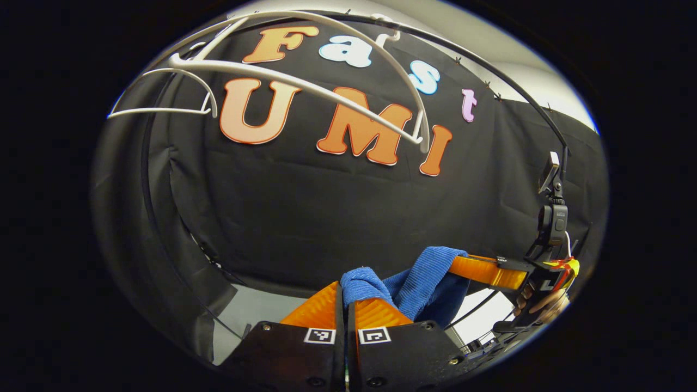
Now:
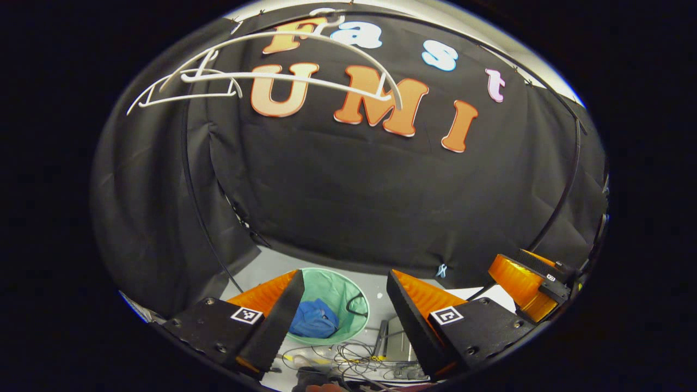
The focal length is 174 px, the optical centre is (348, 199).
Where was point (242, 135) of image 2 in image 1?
[207, 163]
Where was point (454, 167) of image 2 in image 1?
[430, 190]
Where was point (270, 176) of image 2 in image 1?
[241, 212]
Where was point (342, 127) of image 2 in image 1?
[325, 157]
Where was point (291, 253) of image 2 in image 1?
[269, 290]
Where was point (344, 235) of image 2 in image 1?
[326, 268]
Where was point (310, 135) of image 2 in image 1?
[288, 166]
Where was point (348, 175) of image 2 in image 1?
[329, 208]
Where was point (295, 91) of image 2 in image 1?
[274, 114]
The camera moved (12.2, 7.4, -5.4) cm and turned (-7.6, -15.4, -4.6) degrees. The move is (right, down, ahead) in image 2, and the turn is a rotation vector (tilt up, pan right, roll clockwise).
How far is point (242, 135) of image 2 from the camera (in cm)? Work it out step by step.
In image 1: (207, 163)
Lens distortion: too large to triangulate
Depth by eye ≈ 75.4 cm
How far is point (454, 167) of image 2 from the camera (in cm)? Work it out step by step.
In image 1: (430, 190)
Lens distortion: too large to triangulate
Depth by eye ≈ 75.5 cm
